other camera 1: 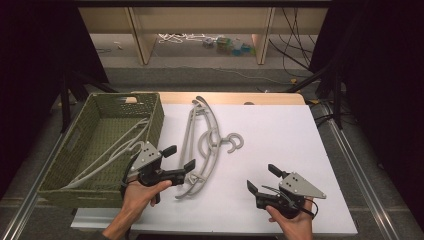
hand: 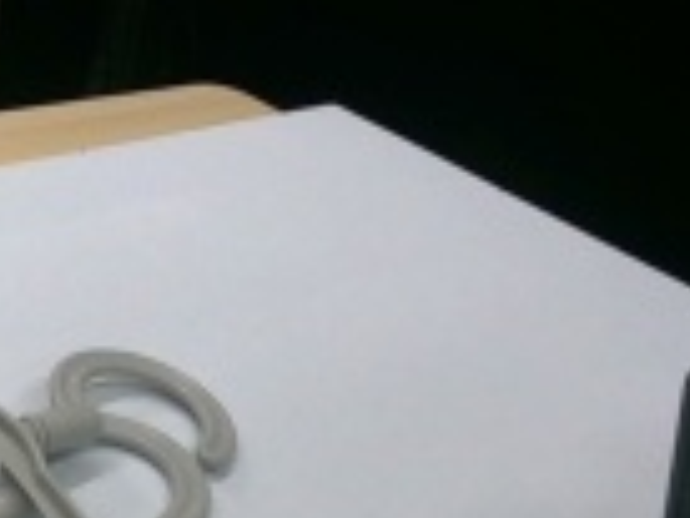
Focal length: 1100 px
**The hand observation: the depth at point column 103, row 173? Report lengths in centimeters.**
53.4 cm.

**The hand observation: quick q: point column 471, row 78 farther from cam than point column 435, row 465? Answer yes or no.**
Yes.

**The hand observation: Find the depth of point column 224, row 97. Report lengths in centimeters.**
70.1 cm.

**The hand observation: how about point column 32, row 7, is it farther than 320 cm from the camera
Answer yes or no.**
No.

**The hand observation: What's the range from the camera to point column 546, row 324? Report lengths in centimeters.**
50.9 cm.

